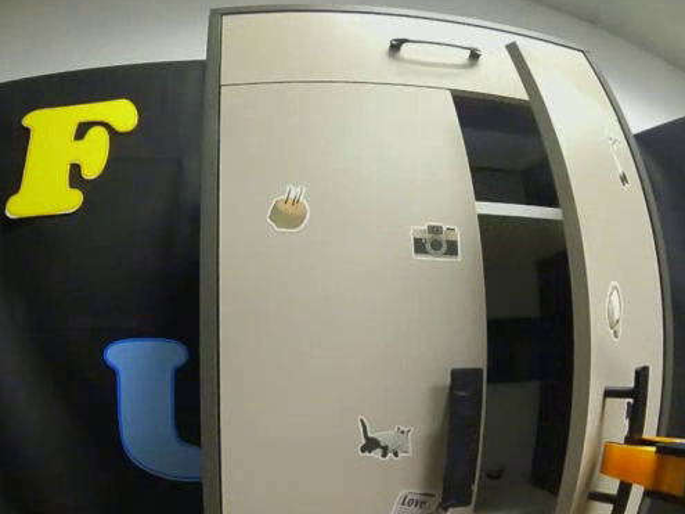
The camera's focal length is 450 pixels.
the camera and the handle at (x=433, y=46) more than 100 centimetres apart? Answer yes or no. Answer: No
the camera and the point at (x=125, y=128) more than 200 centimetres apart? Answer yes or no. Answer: No
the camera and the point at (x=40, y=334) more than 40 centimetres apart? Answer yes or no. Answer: Yes
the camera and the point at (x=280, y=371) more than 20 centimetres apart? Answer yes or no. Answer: Yes
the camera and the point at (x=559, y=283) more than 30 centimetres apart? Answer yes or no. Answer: Yes
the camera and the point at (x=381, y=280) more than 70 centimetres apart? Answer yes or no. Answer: No
